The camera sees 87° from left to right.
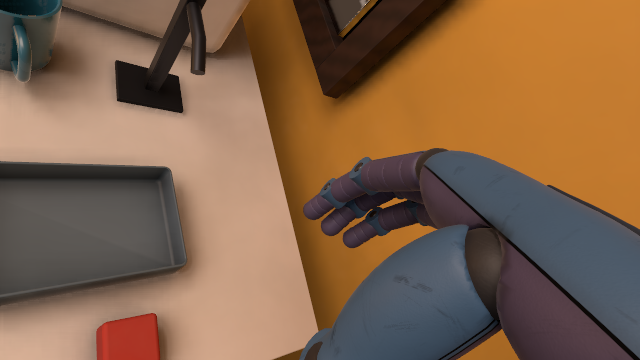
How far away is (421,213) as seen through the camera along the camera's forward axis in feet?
0.613

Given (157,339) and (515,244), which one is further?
(157,339)

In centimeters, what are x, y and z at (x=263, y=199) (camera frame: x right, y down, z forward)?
(-9.3, 3.2, 55.5)

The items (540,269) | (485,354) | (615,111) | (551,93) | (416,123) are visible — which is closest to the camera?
(540,269)

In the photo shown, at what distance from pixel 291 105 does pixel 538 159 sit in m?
0.528

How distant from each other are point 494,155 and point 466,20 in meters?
0.205

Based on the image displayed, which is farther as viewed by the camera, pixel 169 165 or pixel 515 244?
pixel 169 165

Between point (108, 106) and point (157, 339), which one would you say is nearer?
point (157, 339)

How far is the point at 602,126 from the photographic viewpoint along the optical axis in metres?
0.372

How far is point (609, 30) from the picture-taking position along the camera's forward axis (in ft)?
1.220

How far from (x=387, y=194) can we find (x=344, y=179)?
0.094ft

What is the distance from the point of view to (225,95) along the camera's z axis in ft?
1.984

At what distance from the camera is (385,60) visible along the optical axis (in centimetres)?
59.7

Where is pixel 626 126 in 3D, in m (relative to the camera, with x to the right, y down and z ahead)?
(0.325, -0.057, 0.357)

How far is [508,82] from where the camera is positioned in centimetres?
44.5

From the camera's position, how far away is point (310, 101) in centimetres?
74.3

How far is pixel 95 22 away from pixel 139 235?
0.337m

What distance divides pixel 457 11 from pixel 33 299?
628 millimetres

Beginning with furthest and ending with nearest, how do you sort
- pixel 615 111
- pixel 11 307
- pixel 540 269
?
pixel 615 111, pixel 11 307, pixel 540 269

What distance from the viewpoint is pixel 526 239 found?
7.3 cm

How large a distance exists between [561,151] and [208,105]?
512 millimetres

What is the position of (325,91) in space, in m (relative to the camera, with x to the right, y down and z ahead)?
(0.010, -0.163, 0.619)

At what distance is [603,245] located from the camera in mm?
64
